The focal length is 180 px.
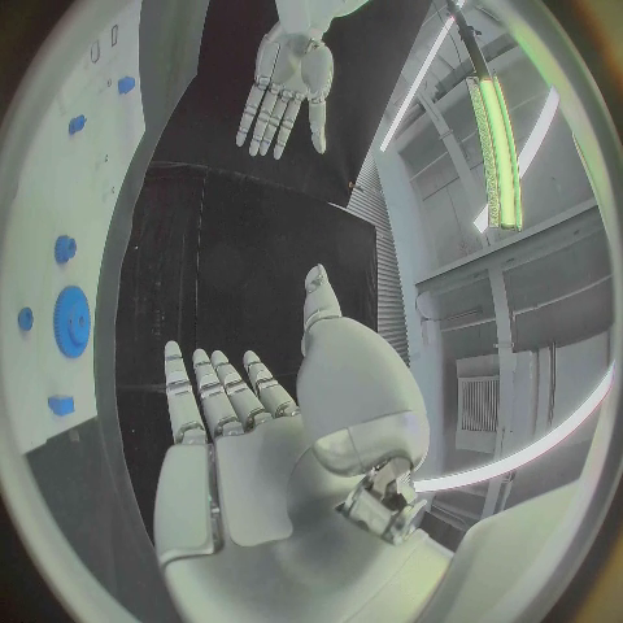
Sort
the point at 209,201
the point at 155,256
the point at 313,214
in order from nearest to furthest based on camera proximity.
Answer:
the point at 155,256 < the point at 209,201 < the point at 313,214

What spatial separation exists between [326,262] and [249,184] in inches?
18.86

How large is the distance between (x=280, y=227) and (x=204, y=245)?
0.341m

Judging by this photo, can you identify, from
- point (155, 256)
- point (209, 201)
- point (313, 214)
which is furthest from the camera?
point (313, 214)

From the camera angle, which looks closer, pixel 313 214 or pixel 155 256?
pixel 155 256

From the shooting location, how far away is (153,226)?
50.8cm

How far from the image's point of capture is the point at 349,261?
37.00 inches

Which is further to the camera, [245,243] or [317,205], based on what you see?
[317,205]

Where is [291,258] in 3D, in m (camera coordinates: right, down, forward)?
(-0.063, -0.188, 0.771)

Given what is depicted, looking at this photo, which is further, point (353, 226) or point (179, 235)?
point (353, 226)

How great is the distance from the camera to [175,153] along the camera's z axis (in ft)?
1.659

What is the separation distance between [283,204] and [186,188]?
1.479 ft

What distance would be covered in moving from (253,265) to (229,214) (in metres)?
0.212

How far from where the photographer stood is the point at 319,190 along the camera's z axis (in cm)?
88.4

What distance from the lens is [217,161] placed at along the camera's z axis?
61.2 cm

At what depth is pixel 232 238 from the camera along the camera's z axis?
2.172ft

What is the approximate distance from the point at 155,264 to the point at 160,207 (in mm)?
192

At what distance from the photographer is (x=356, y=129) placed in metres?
0.856

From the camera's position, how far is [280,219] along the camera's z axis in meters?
0.764

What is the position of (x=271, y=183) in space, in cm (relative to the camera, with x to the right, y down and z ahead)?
(-16.3, -49.7, 75.7)

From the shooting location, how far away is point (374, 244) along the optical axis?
1069 mm

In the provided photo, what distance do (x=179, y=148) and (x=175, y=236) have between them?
0.327 metres

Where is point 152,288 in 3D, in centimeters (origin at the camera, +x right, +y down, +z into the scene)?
(-58.6, -6.9, 51.6)
